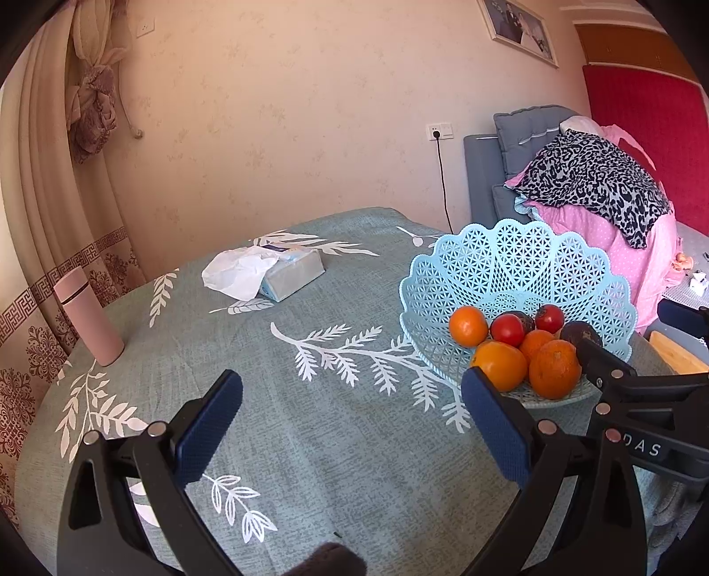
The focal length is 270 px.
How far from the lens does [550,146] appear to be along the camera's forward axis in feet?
3.503

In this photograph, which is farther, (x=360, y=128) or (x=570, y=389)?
(x=360, y=128)

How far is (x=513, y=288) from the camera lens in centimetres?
26.4

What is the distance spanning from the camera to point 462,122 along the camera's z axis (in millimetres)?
1230

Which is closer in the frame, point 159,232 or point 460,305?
point 460,305

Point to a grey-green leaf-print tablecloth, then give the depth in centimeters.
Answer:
(310,443), 18.1 centimeters

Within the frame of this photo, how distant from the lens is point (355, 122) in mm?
1048

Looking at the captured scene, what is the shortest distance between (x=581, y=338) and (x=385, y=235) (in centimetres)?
38.8

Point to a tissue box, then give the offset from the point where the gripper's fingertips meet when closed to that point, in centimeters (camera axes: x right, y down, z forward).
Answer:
(288,275), offset (-8.5, -5.9, 23.4)

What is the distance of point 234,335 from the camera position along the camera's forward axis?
1.030ft

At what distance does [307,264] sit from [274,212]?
800 mm

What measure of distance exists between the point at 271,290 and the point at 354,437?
228 millimetres

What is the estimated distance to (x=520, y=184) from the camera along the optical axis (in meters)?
1.145

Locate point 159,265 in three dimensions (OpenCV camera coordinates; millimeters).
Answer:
(-815, -119, 951)

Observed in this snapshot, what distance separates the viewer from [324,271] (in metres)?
0.408

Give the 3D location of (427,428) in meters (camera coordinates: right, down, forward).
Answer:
(0.055, 0.097, 0.174)

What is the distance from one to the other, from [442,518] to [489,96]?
1.927m

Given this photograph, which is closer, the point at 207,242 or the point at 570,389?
the point at 570,389

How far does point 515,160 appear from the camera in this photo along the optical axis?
1.182 metres

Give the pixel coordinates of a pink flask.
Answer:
(89, 317)
